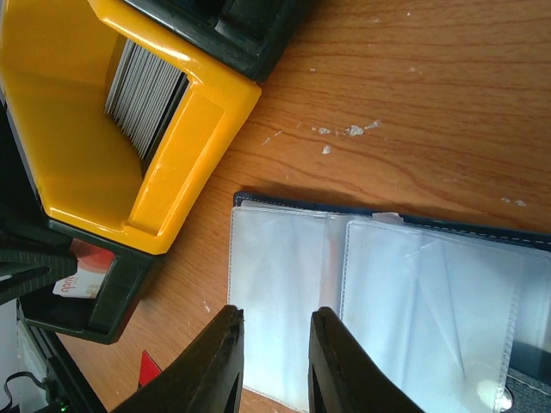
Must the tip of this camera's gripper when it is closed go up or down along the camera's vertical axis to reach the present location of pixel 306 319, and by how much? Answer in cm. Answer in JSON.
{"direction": "down", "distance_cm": 2.0}

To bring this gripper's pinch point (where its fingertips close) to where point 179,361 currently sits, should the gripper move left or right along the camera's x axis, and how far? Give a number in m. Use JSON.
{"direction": "left", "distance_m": 0.019}

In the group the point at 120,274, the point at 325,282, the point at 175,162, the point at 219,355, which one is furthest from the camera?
the point at 120,274

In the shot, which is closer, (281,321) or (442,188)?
(442,188)

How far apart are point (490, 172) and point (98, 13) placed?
158mm

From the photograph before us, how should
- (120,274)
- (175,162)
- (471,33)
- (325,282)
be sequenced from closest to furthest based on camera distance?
(471,33)
(325,282)
(175,162)
(120,274)

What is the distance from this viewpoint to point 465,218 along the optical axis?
0.121m

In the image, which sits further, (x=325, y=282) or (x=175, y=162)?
(x=175, y=162)

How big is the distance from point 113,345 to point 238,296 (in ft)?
0.763

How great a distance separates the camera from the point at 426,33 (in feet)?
0.409

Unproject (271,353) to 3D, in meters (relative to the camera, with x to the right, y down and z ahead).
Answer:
(-0.002, 0.075, 0.169)

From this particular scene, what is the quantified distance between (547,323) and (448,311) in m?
0.027

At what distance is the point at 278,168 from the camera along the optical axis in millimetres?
177

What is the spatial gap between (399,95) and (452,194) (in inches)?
1.72

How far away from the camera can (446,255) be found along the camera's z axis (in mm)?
116

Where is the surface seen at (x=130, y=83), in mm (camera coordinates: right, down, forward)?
(-100, -83, 230)

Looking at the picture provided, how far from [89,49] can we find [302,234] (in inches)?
9.01

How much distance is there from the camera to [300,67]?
163mm

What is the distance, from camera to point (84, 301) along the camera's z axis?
10.30 inches

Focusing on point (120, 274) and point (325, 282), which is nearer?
point (325, 282)

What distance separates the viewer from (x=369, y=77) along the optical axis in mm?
141

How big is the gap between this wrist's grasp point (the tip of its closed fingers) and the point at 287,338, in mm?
74

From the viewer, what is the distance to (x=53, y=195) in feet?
0.603

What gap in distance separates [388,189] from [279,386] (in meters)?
0.110

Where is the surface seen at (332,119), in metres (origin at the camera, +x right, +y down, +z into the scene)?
(0.026, -0.039, 0.154)

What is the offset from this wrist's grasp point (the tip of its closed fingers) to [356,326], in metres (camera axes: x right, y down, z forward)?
(0.033, 0.018, 0.044)

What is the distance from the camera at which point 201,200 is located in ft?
0.731
